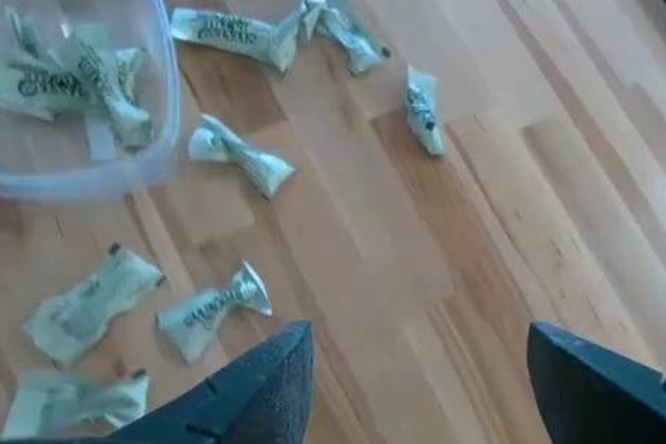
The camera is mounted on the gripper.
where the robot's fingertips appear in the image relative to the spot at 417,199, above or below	Below.
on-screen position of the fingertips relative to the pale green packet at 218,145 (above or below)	Below.
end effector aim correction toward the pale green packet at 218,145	10.1 cm left, 2.5 cm up.
